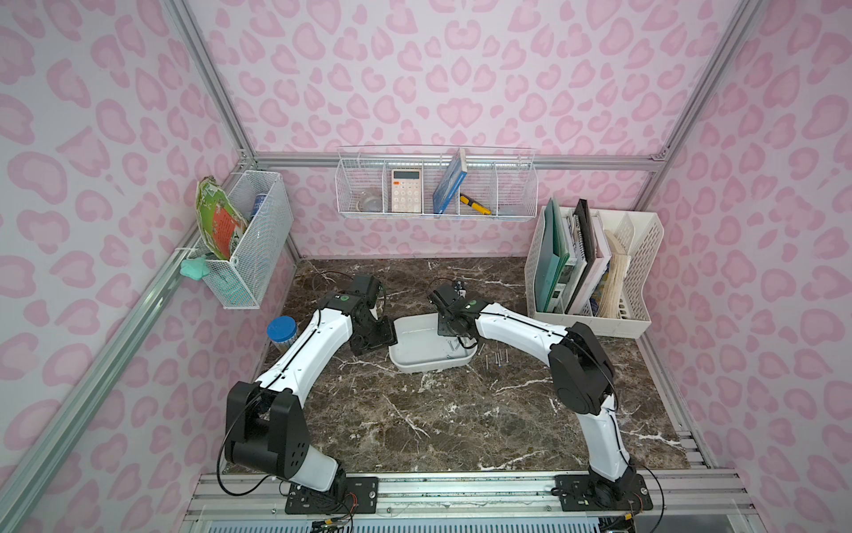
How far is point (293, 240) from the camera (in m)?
1.208
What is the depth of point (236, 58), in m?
0.785
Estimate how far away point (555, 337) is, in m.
0.559
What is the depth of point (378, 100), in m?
0.866
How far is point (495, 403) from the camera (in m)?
0.885
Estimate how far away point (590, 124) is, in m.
0.916
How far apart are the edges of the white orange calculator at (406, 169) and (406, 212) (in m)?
0.125
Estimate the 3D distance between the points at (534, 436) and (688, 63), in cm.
98.3
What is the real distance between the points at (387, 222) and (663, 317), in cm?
93.8
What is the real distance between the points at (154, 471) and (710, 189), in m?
1.405
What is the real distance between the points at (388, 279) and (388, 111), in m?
0.533
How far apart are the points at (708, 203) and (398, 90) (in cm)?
84.5
